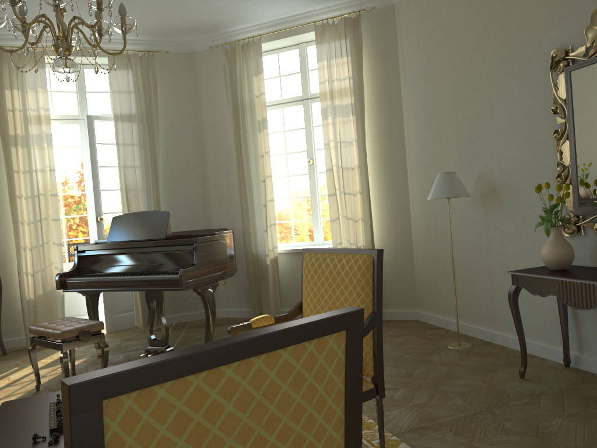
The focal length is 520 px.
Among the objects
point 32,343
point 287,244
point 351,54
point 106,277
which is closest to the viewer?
point 32,343

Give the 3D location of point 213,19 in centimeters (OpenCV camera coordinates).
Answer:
(-99, -236, 597)

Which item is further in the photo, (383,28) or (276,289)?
(276,289)

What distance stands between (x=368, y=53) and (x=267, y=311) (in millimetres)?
3234

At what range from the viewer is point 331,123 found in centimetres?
593

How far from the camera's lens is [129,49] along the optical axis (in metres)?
6.48

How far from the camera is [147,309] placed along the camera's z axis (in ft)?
20.8

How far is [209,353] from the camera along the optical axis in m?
0.96

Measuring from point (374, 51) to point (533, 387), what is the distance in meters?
3.87

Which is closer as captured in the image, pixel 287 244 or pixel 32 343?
pixel 32 343

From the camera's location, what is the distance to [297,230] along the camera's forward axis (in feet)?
21.8

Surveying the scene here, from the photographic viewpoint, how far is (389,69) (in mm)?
5730

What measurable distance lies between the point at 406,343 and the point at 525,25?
289cm

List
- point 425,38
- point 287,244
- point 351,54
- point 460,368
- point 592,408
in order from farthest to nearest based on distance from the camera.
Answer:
point 287,244
point 351,54
point 425,38
point 460,368
point 592,408

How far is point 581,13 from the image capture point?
3552 millimetres

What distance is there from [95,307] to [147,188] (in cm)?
173

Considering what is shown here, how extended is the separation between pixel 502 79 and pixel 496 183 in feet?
2.83

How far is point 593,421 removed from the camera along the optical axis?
9.61 feet

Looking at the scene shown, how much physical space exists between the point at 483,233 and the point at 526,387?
154cm

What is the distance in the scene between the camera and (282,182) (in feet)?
22.0

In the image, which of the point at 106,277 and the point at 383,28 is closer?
the point at 106,277

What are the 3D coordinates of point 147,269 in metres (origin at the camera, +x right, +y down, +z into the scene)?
(-1.40, 0.42, 4.79)

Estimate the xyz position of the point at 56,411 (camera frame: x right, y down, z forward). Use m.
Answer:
(-1.03, 0.80, 2.20)
